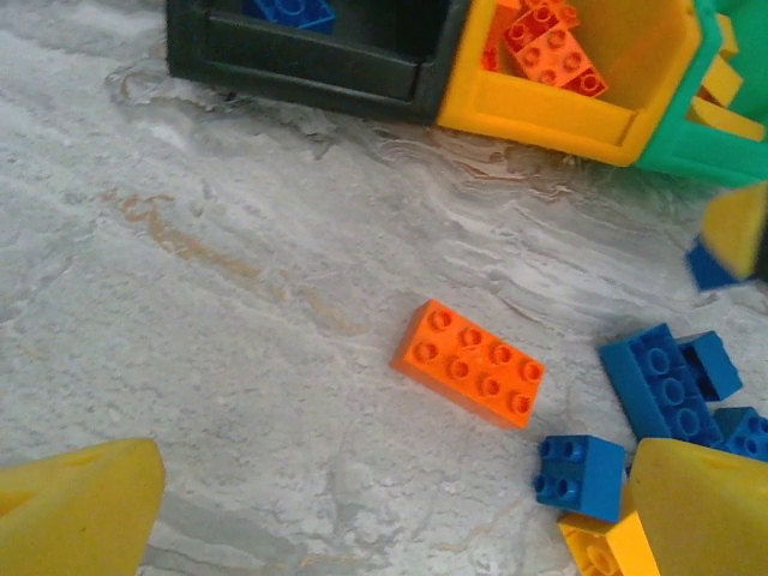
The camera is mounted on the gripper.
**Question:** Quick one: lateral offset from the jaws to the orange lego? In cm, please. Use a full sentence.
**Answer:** The lateral shift required before the jaws line up with the orange lego is 3.3 centimeters to the right.

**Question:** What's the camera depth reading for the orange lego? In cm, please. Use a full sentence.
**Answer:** The distance between the lens and the orange lego is 20.6 centimeters.

